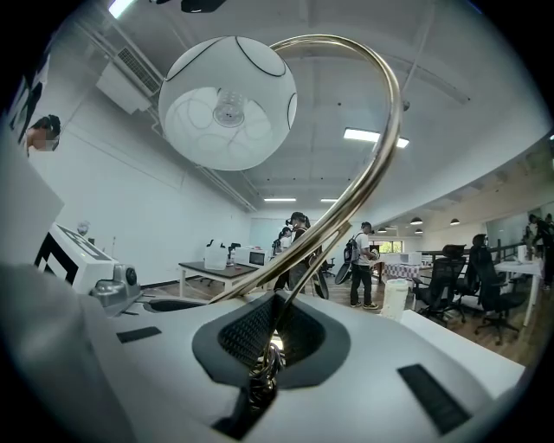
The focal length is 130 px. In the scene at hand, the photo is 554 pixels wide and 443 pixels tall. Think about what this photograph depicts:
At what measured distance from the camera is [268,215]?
5689 millimetres

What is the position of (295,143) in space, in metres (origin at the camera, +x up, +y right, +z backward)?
(2.012, 0.451, -2.963)

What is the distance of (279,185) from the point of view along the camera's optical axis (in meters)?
5.071

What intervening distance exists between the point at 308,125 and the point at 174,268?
4.270 metres

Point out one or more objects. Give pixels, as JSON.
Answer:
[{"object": "dark twisted cord", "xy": [259, 381]}]

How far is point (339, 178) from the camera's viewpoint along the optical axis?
439.6 cm

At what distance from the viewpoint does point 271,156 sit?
3519 millimetres

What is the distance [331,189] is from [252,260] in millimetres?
4670

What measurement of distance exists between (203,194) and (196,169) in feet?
2.261

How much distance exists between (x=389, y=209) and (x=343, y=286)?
2932mm

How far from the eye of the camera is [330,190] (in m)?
5.279

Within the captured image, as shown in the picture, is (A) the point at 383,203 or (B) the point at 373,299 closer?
(B) the point at 373,299

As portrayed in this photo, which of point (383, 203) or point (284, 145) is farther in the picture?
point (383, 203)

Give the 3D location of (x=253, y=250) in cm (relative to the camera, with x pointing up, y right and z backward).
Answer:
(-36.3, -32.9, -173.9)

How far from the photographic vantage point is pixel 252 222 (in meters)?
5.714

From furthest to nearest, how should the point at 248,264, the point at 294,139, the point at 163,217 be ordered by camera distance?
the point at 294,139 > the point at 163,217 > the point at 248,264

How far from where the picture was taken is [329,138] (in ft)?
8.811

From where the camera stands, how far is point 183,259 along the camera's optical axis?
2666mm
